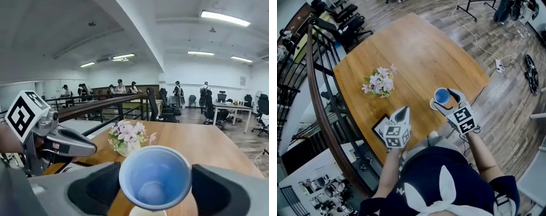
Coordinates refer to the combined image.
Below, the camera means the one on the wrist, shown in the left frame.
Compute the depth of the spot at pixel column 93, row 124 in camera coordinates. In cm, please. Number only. 323.8
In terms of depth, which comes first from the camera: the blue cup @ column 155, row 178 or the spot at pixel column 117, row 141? blue cup @ column 155, row 178
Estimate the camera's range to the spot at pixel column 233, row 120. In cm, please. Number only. 224.8
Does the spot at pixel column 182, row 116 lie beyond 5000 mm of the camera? no
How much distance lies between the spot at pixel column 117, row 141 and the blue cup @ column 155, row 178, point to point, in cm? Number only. 34.3
